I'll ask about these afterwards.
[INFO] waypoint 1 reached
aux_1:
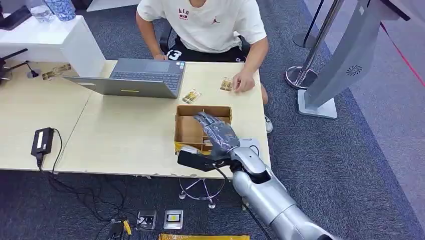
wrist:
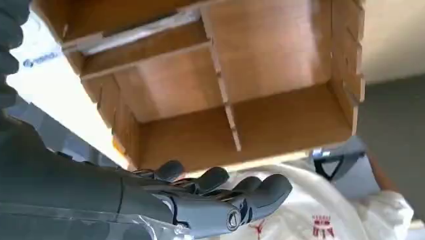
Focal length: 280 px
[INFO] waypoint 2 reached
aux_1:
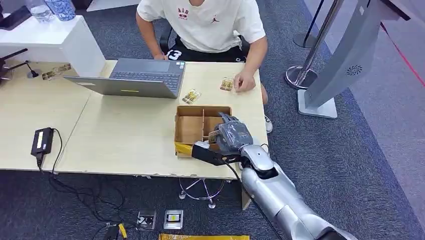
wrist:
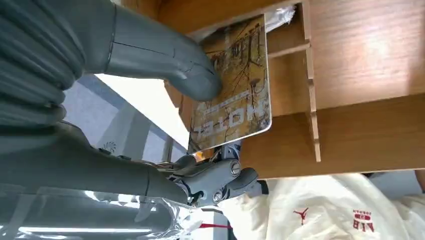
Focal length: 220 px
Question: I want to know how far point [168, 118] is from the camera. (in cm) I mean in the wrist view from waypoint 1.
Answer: 27.7

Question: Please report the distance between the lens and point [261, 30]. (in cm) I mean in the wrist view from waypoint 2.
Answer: 11.5

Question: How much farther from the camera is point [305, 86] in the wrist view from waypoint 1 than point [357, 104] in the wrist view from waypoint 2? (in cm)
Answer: 7.2

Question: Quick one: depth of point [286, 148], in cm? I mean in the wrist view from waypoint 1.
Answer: 23.7

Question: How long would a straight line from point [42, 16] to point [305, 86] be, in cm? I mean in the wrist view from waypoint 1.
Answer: 21.5

